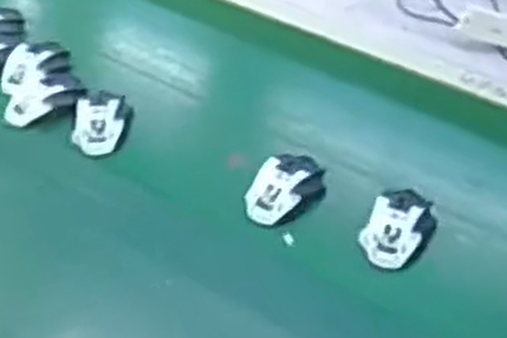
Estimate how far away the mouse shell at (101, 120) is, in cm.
116.9
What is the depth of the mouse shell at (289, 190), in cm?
106.5
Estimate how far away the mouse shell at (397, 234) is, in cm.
100.5
